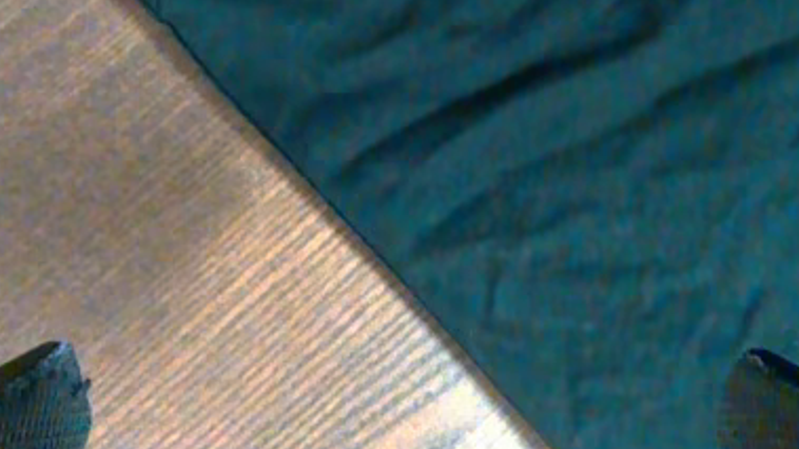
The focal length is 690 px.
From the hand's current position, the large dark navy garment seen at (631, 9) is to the right.
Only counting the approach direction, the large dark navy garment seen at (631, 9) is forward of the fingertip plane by 5.2 in.
